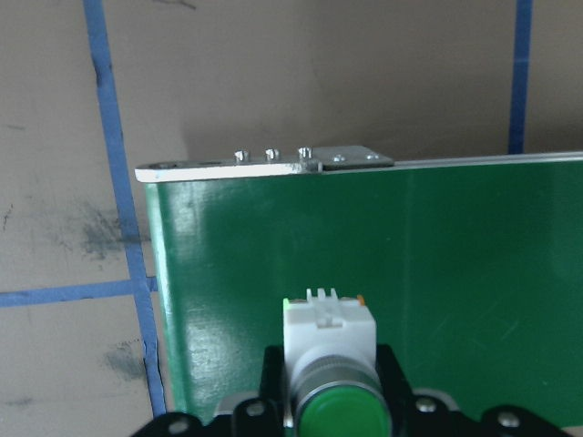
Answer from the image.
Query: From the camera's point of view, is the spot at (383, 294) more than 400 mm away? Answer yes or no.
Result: No.
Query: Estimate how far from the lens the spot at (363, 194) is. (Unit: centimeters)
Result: 19.2 cm.
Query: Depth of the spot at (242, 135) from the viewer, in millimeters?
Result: 249 mm.
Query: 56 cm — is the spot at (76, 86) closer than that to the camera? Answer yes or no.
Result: Yes.
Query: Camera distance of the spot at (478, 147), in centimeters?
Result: 26.2 cm.
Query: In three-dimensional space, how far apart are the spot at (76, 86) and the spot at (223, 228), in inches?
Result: 5.0 in.
